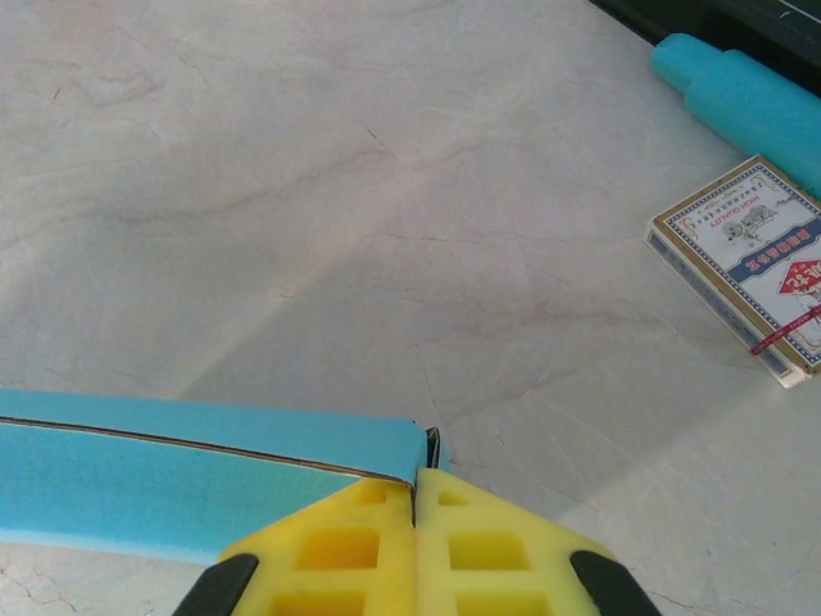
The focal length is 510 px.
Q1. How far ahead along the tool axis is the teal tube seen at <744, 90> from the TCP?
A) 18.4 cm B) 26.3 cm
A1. A

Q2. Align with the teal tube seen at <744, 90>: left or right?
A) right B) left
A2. A

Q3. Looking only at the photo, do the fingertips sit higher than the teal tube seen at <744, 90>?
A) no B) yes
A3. A

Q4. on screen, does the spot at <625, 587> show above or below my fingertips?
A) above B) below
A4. B

